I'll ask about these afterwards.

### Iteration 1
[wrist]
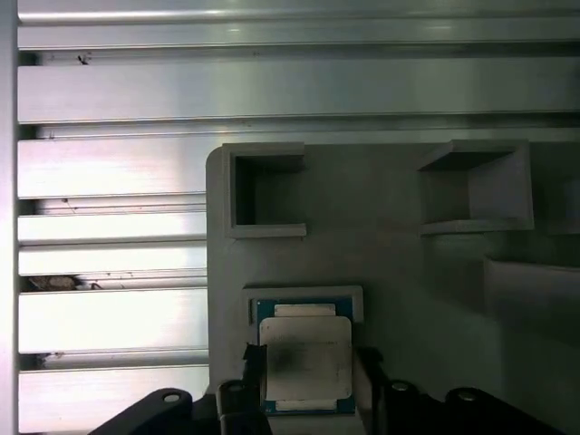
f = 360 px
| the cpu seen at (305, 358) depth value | 162 mm. |
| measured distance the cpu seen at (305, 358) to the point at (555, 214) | 145 mm. |

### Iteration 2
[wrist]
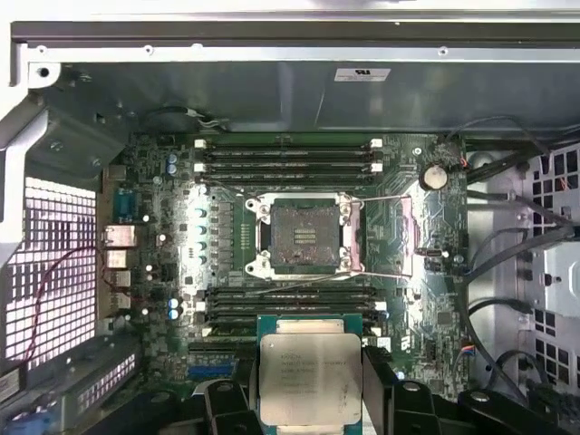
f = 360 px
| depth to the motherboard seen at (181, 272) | 314 mm. |
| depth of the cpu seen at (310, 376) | 151 mm. |
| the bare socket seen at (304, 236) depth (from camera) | 312 mm. |

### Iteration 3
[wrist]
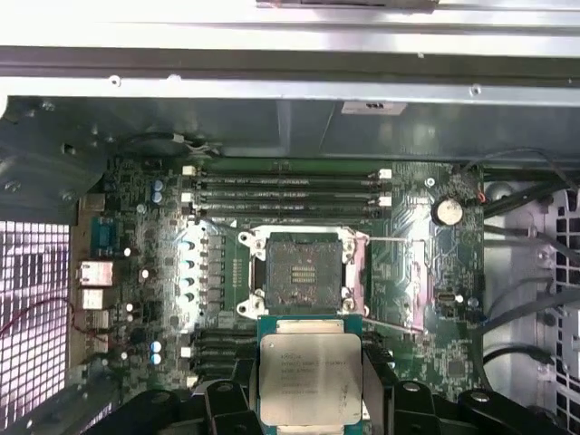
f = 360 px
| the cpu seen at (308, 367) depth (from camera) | 151 mm. |

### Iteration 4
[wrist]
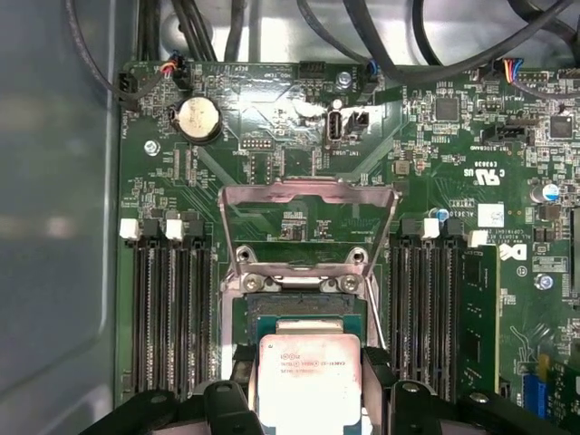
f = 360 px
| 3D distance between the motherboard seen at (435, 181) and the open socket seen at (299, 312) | 93 mm. |
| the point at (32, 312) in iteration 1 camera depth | 182 mm. |
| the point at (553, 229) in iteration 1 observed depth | 182 mm. |
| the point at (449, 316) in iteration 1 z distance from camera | 180 mm. |
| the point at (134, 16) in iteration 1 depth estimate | 190 mm. |
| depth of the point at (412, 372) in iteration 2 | 312 mm. |
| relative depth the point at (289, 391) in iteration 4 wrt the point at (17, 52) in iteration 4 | 37 mm. |
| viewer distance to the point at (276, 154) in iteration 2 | 316 mm. |
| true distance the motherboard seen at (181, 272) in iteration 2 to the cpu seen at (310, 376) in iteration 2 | 194 mm. |
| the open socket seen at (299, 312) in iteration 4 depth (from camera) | 160 mm. |
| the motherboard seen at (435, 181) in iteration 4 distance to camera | 179 mm. |
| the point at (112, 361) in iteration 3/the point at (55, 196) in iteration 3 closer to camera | The point at (55, 196) in iteration 3. |
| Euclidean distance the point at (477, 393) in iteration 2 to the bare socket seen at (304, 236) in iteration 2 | 213 mm. |
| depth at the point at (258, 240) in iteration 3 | 281 mm. |
